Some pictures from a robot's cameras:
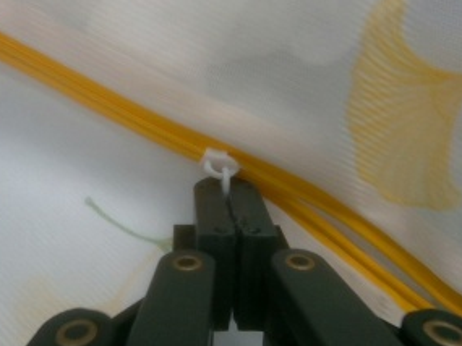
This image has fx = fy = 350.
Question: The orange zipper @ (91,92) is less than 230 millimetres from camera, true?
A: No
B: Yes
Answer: B

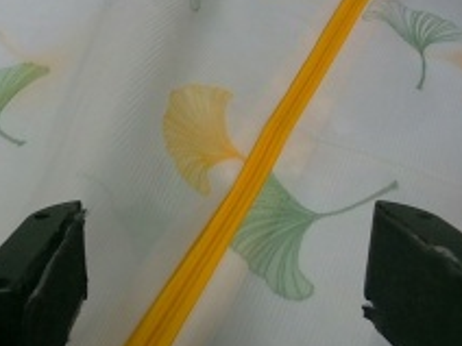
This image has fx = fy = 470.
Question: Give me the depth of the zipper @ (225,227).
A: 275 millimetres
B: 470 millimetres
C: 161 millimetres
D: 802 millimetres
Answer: C

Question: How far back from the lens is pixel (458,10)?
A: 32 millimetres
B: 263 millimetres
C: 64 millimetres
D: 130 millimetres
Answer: B

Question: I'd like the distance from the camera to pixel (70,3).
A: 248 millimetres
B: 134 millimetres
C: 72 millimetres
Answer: A

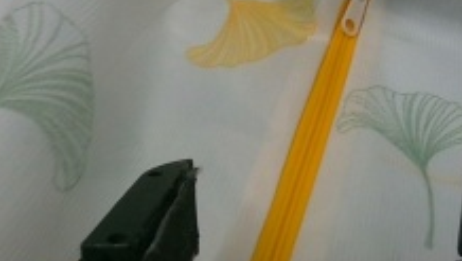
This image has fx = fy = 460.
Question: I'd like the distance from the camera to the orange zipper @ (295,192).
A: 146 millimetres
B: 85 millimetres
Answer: A

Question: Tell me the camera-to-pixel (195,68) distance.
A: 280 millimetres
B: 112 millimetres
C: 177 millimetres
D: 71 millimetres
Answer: C

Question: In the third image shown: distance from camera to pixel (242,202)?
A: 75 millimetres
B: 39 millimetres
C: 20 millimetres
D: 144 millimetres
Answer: D

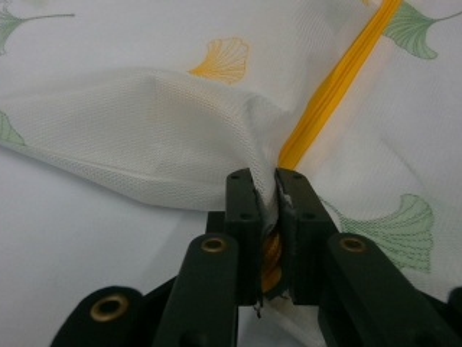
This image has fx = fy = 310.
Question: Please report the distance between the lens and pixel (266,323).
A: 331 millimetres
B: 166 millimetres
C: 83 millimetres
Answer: C

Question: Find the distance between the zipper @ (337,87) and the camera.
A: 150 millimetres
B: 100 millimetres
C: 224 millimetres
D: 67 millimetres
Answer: A

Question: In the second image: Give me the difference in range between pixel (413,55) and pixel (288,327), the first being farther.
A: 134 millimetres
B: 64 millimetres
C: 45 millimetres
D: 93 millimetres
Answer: D

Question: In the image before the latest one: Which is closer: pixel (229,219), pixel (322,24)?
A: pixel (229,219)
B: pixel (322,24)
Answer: A

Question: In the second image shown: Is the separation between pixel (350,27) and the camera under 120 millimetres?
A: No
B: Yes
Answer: A

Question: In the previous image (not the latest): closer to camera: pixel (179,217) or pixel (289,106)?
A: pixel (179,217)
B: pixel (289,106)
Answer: A

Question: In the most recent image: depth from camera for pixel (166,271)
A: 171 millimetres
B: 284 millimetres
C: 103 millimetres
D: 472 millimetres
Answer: C

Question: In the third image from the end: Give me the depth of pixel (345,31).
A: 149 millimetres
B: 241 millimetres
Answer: B

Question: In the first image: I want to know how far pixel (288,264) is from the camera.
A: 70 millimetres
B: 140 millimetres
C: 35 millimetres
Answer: A

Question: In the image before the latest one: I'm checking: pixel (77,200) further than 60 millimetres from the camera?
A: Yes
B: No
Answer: A

